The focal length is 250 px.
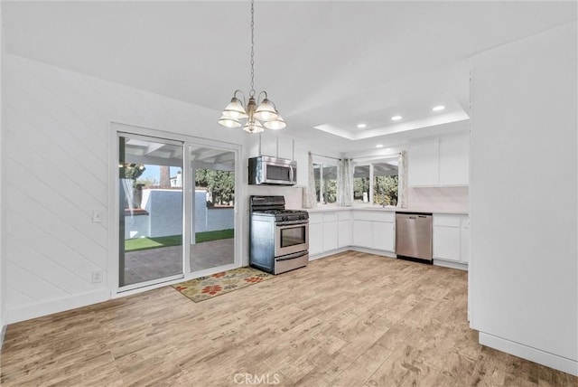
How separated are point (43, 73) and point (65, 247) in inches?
68.9

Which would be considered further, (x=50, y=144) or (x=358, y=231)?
(x=358, y=231)

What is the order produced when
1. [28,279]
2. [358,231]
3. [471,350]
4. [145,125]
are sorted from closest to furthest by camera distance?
1. [471,350]
2. [28,279]
3. [145,125]
4. [358,231]

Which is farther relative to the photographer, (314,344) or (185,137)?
(185,137)

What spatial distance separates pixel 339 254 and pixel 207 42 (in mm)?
4368

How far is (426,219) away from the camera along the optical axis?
4492mm

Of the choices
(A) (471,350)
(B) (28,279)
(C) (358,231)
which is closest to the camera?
(A) (471,350)

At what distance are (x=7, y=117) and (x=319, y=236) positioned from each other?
4.31 meters

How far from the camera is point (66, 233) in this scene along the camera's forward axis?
2.62m

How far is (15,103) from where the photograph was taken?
2377mm

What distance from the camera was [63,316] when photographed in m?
2.47

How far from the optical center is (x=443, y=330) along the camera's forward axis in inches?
87.7

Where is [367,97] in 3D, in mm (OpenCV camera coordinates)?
(911, -1122, 2953)

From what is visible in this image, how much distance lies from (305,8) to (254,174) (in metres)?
2.73

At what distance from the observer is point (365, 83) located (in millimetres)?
2637

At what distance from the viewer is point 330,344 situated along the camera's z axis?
2020mm

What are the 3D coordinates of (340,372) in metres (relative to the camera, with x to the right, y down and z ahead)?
(0.35, 1.20, 1.70)

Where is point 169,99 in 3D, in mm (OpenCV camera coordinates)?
(-1584, -1237, 3350)

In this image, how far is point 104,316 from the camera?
2.48 meters

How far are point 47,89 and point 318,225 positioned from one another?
4115mm

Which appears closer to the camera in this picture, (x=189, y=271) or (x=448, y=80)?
(x=448, y=80)

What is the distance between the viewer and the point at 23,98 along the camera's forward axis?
241cm

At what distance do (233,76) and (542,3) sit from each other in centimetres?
245
